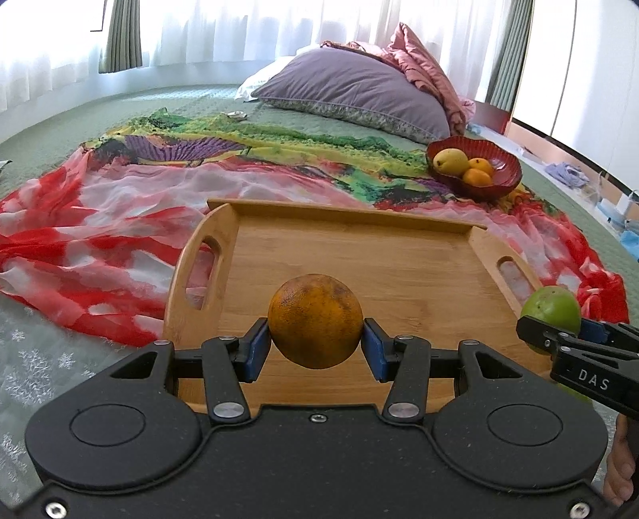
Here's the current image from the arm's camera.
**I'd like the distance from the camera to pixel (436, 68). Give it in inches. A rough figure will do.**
36 in.

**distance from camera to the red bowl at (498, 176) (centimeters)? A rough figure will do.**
54 cm.

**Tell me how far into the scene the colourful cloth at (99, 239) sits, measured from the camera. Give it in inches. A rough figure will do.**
10 in.

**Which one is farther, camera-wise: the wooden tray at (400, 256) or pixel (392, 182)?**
Pixel (392, 182).

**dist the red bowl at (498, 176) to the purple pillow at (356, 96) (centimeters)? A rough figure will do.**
51 cm.

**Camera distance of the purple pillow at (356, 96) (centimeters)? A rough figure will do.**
83 cm.

